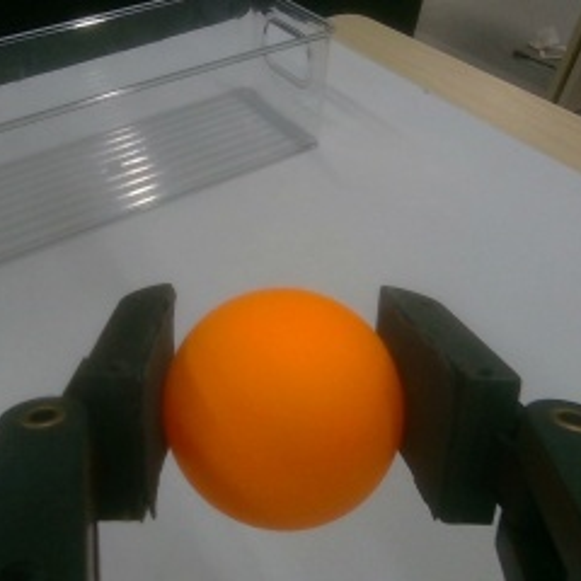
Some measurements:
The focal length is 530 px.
How wide does the hand have to open to take the orange ball at (282, 390)?
About 36 millimetres

